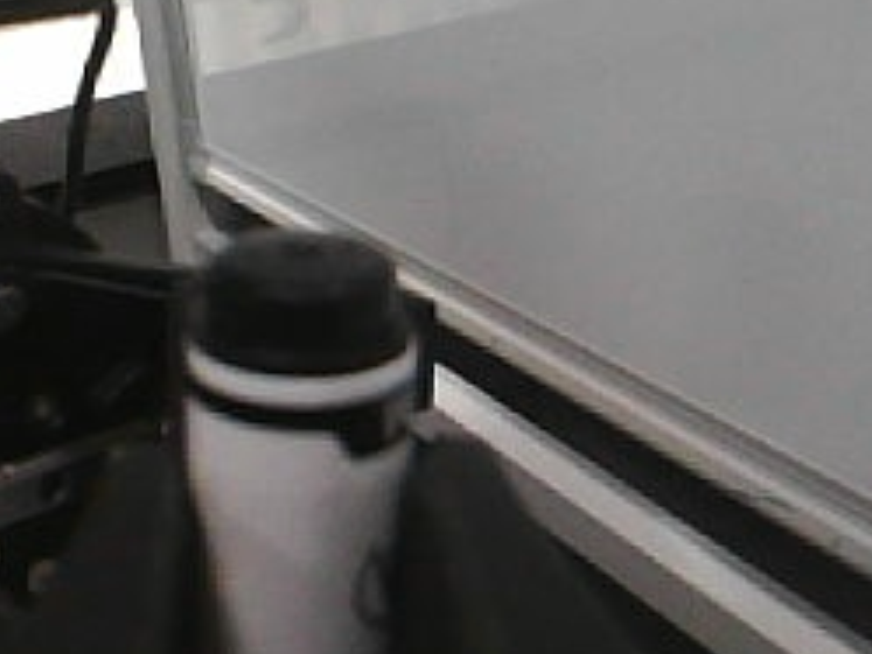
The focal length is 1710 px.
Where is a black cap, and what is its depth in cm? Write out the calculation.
Location: (288, 302)
Endpoints: (187, 302), (400, 302)
Size in the image = 400 - 187 = 213 px
Actual size ≈ 1.4 cm
Distance from the camera = focal length * actual size / size in the image = 1710 * 1.4 / 213 = 11.2 cm
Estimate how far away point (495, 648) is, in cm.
8.5
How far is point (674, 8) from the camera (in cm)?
43.9
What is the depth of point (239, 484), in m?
0.11
